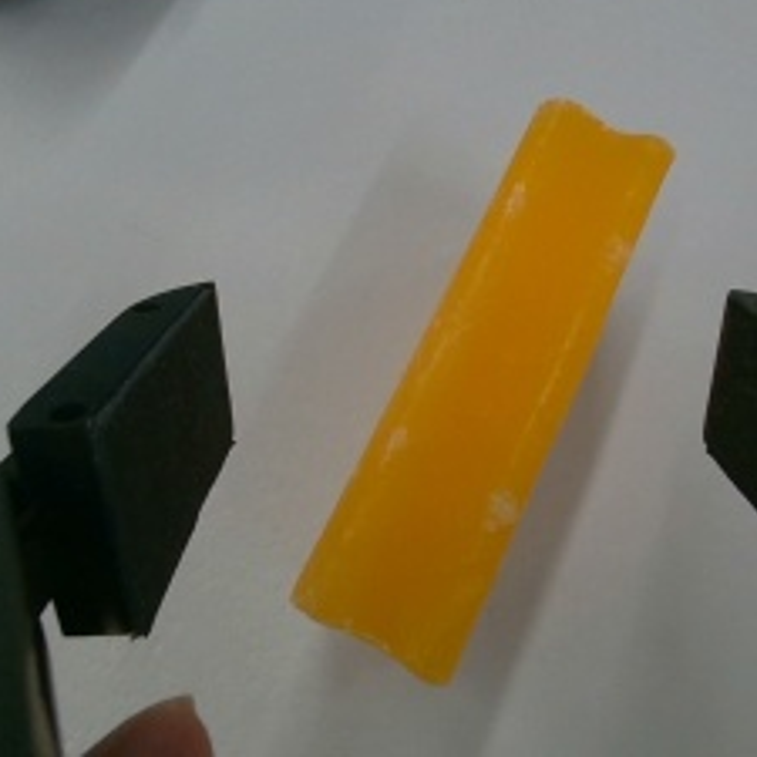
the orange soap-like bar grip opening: 3 cm.
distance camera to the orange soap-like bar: 12 cm.
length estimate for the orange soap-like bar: 10 cm.
